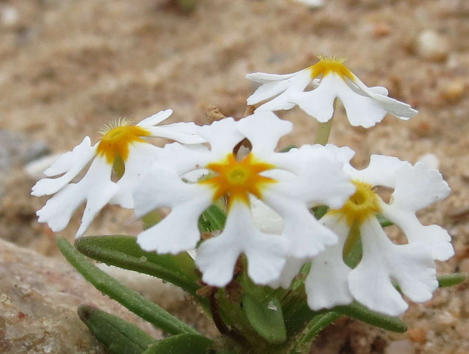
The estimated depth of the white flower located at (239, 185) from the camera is 4.3 cm.
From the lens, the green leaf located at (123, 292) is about 5.0 cm away.
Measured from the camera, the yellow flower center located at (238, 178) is 4.3 cm away.
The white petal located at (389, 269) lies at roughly 4.3 cm from the camera.
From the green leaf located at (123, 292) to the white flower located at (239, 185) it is 1.1 cm.
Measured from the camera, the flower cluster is 4.2 cm away.
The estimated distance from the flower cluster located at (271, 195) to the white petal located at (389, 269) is 0.7 cm.
